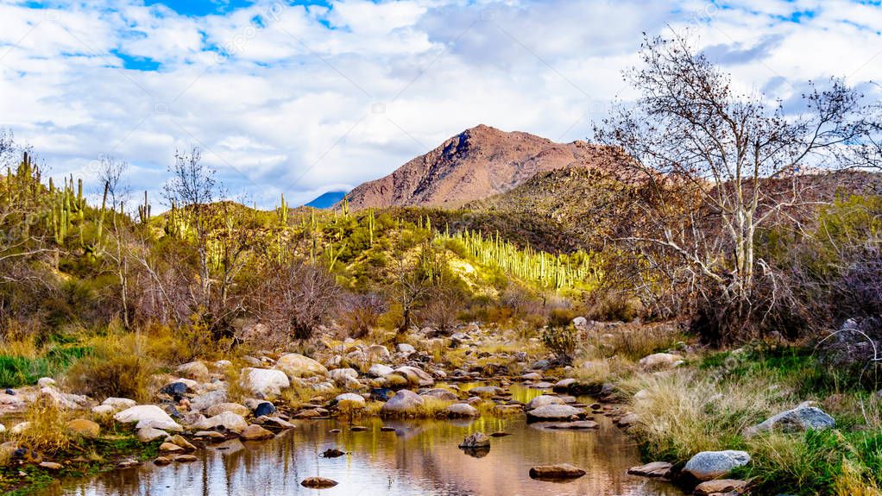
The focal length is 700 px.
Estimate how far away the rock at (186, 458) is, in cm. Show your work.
Edge pixels: (172, 459), (197, 458)
True size ≈ 31.0 cm
Apparent size = √((197 - 172)² + (459 - 458)²) = 25 px
Distance = focal length × true size / apparent size = 700 × 31.0 / 25 = 868.0 cm
